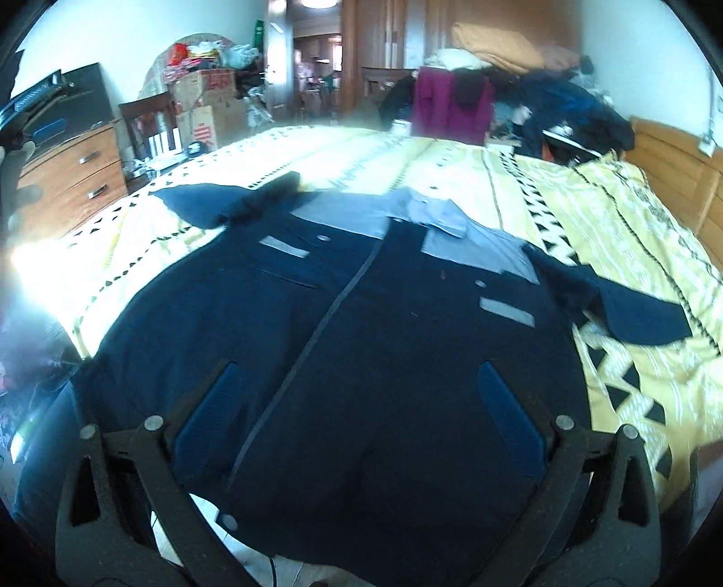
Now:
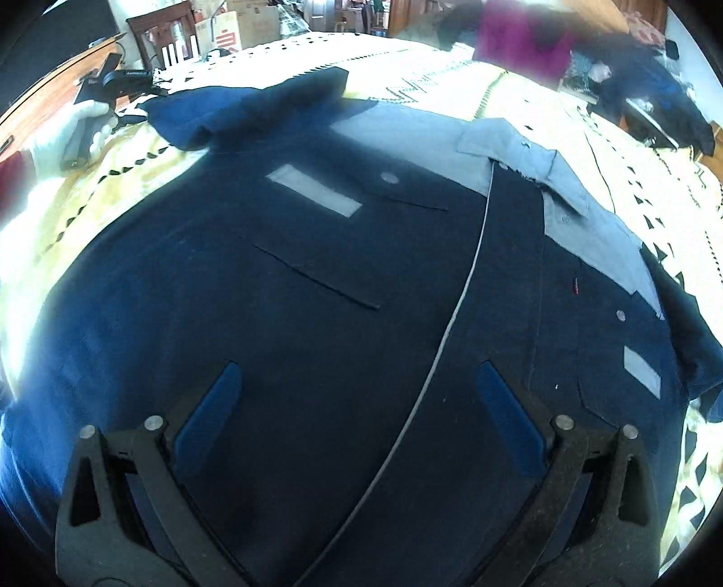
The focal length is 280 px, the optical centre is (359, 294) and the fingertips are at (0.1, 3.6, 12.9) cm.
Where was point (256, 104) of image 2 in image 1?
[250, 201]
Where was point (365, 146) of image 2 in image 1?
[310, 222]
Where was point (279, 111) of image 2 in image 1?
[263, 204]
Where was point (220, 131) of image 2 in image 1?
[232, 217]
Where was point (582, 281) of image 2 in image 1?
[451, 272]
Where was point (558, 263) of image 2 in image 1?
[430, 265]
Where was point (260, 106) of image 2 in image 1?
[252, 203]
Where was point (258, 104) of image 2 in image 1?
[251, 201]
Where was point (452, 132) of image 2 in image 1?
[365, 205]
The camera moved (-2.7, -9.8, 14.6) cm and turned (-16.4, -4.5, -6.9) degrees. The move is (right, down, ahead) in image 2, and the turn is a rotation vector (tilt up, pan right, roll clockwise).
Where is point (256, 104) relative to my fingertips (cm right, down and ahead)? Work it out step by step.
Same point in image 1: (250, 201)
Lens distortion: too large to triangulate
Depth by eye ≈ 21.2 cm
Right of the camera ≈ -10.0 cm
Down from the camera ≈ -18.5 cm
Offset = (right, down, depth) - fingertips = (-10.0, -18.5, 21.2) - (0.1, 3.6, 12.9) = (-10.1, -22.1, 8.3) cm
Between the fingers? no
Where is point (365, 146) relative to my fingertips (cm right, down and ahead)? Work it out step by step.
Same point in image 1: (310, 222)
Lens distortion: too large to triangulate
Depth by eye ≈ 22.0 cm
Right of the camera ≈ 0.5 cm
Down from the camera ≈ -12.9 cm
Offset = (right, down, depth) - fingertips = (0.5, -12.9, 22.0) - (0.1, 3.6, 12.9) = (0.4, -16.5, 9.1) cm
Between the fingers? no
